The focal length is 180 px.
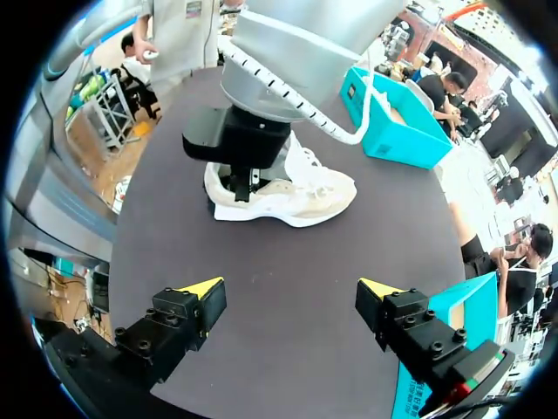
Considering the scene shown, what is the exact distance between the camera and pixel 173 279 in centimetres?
27.5

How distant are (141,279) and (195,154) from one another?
288mm

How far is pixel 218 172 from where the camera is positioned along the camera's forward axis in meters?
0.264

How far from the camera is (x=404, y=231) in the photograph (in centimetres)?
39.2

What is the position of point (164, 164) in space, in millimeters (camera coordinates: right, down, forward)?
(-320, -126, 368)

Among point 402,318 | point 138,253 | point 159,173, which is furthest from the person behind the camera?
point 159,173

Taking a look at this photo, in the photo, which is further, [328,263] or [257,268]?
[328,263]

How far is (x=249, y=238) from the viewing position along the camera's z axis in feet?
1.092

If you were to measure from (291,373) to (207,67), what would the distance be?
3.797 feet

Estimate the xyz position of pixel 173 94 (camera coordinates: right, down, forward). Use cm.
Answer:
(-57.7, -58.3, 60.9)

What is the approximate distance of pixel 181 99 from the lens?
484 millimetres

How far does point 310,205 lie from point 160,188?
1.107ft

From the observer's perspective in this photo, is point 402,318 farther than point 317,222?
No

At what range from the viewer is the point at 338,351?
26.7 centimetres

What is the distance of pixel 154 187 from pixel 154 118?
74.99 inches

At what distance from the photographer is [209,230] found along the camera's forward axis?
12.81 inches

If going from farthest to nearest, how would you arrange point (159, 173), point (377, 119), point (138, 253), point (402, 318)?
point (377, 119)
point (159, 173)
point (138, 253)
point (402, 318)

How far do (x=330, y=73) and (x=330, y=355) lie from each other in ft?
1.295

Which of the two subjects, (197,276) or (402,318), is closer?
(402,318)

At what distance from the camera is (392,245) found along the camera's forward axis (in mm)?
373

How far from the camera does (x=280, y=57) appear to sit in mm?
74

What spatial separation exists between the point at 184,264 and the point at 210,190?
149mm

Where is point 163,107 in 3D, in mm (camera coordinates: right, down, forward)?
(-676, -563, 667)
